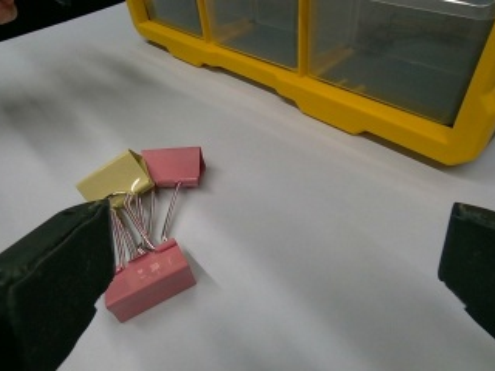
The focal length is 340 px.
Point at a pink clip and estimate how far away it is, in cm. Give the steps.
Location: (157, 275)
Endpoints: (105, 302), (185, 260)
Apparent size = √((185 - 105)² + (302 - 260)²) = 90 px
Actual size ≈ 4.1 cm
Distance = focal length · actual size / apparent size = 340 · 4.1 / 90 = 15.5 cm
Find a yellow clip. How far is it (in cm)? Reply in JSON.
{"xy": [122, 175], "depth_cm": 21.0}
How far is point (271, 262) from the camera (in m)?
0.180
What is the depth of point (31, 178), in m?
0.257
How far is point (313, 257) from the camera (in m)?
0.179
